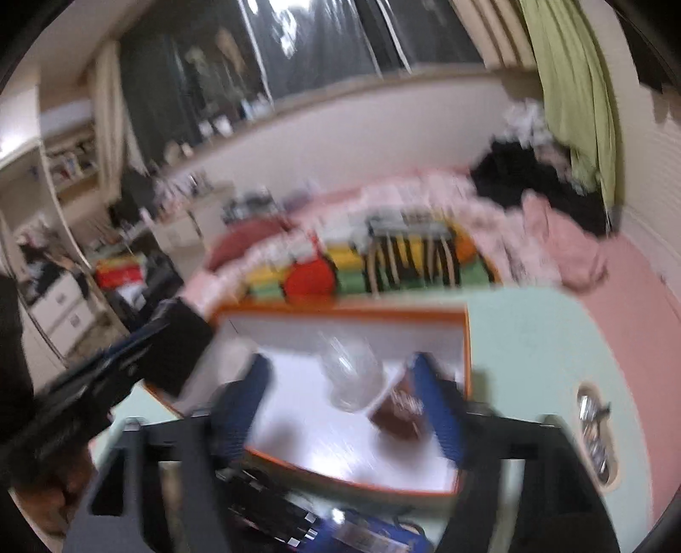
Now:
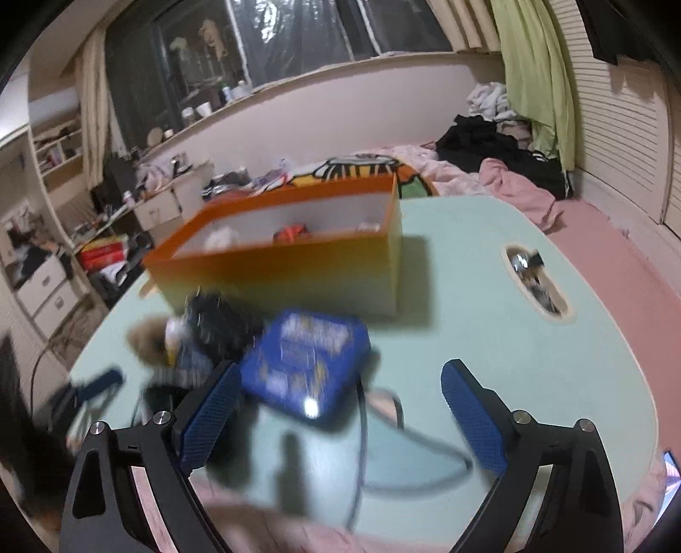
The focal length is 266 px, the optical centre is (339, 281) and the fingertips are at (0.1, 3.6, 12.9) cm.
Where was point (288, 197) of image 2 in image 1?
[327, 309]
